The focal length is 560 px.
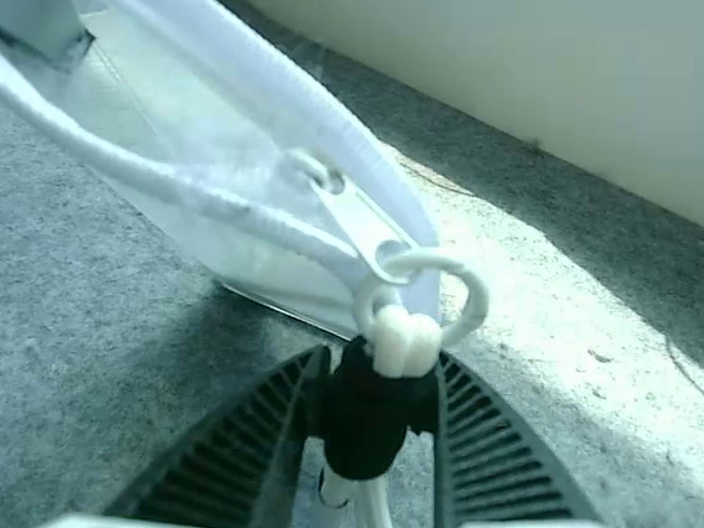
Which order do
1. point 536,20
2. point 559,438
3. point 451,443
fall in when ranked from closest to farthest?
point 451,443, point 559,438, point 536,20

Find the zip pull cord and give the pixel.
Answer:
[398,340]

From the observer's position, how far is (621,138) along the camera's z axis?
1.418 feet

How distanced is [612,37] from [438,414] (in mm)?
398

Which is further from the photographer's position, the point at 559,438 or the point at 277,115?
the point at 559,438

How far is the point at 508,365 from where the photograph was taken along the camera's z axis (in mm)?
296

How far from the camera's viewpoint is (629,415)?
0.914 ft

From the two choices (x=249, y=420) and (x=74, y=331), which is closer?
(x=249, y=420)

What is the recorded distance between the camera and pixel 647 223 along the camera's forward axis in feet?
1.34

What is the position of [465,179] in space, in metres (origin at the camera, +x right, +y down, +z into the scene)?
(0.088, -0.066, 0.430)

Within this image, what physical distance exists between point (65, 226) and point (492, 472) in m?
0.33

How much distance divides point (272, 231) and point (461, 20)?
0.44m

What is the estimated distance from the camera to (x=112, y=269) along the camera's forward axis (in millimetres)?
323

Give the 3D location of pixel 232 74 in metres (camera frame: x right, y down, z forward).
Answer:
(-0.023, -0.037, 0.110)

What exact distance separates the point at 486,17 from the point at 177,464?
47.1cm

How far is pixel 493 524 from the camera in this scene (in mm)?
78

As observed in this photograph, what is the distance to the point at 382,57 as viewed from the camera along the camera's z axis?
1.855 feet

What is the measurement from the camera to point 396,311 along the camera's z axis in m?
0.11
